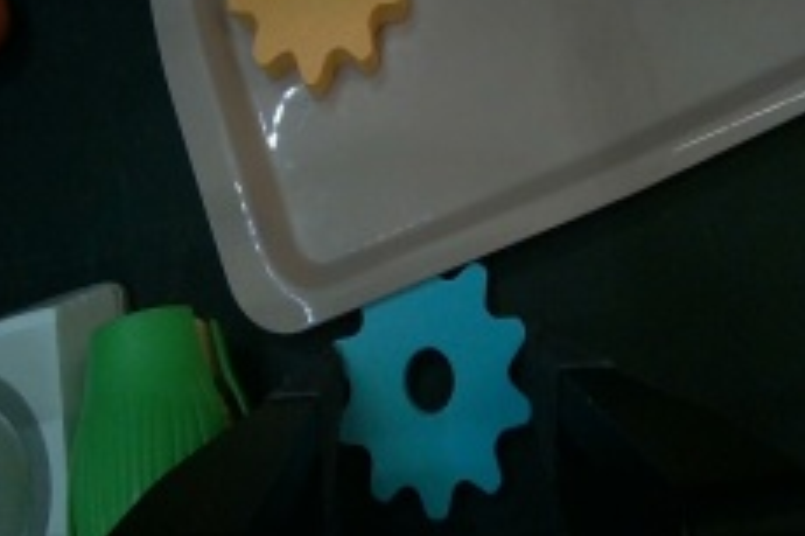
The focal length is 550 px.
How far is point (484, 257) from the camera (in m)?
0.148
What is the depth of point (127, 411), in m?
0.118
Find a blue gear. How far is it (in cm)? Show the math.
Pixel: (428, 453)
Edges: (349, 440), (508, 360)
Apparent size = sqrt((508 - 349)**2 + (440 - 360)**2) = 178 px
True size ~ 4.4 cm
Depth = focal length * true size / apparent size = 550 * 4.4 / 178 = 13.6 cm
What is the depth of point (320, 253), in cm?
15.1
